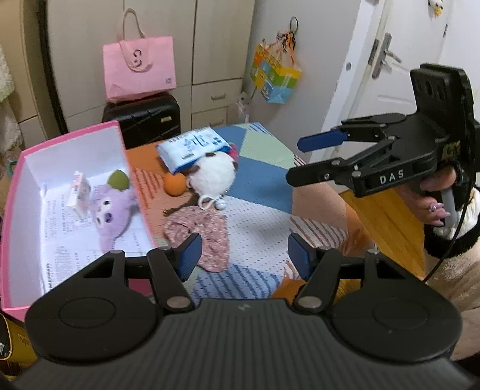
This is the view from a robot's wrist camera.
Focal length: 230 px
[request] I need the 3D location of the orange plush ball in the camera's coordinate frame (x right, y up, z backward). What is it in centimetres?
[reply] (-11.4, 0.2, -36.3)
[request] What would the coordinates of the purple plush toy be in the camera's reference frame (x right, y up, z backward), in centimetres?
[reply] (-19.0, -2.9, -28.3)
